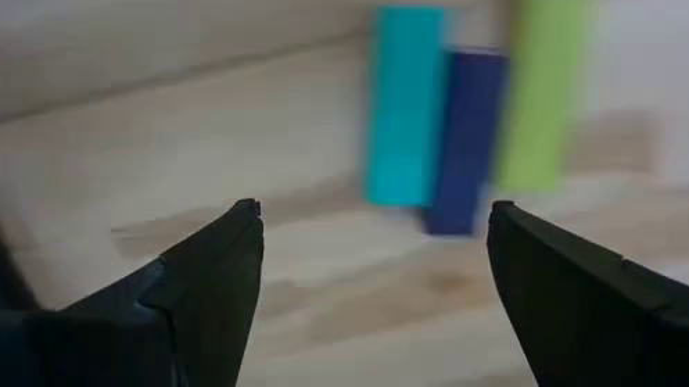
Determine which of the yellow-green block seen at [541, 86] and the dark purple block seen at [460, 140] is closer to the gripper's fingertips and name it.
The dark purple block
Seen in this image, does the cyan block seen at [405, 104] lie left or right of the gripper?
Right
